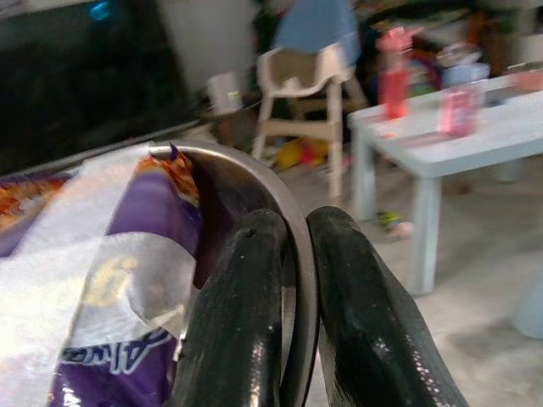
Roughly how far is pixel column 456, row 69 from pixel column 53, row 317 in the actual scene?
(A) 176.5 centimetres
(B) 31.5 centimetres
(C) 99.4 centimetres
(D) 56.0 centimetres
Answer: (C) 99.4 centimetres
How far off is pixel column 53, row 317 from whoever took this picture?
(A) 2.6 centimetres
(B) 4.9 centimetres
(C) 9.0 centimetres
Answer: (C) 9.0 centimetres
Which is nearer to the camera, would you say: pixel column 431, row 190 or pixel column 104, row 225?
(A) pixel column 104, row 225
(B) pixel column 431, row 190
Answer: (A) pixel column 104, row 225
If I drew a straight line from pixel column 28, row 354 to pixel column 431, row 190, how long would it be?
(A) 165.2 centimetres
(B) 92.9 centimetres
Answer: (B) 92.9 centimetres
